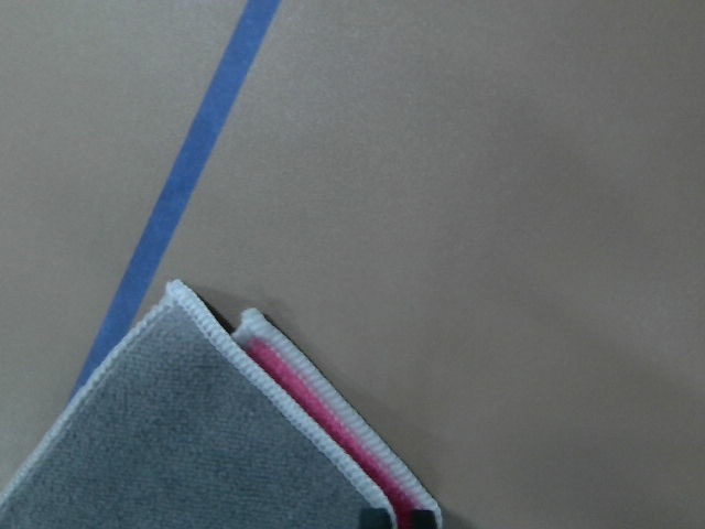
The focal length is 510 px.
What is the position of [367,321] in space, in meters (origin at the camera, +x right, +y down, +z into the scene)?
(0.005, 0.019, 0.165)

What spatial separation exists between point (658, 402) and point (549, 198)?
6.9 centimetres

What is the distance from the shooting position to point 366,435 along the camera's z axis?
0.164 metres

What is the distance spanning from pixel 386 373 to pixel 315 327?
27 mm

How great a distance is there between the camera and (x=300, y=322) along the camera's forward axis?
170mm

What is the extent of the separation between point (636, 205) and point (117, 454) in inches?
7.40

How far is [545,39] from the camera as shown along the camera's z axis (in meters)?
0.147

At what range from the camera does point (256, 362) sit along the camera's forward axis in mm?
167

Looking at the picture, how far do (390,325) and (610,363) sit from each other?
67mm

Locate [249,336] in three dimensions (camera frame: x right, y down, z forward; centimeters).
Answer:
(-3.4, 2.4, 16.6)

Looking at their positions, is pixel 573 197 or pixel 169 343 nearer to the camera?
pixel 573 197

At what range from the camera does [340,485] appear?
0.165 meters

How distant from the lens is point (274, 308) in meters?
0.171

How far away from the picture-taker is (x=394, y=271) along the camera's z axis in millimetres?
162

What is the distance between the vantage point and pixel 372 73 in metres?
0.157

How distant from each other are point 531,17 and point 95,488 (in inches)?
8.37

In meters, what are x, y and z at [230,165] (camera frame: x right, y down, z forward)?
(-0.040, -0.032, 0.169)

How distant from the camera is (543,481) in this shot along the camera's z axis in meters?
0.160

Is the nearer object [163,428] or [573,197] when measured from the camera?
[573,197]

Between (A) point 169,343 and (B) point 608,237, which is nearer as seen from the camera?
(B) point 608,237

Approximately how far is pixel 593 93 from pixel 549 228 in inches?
1.60
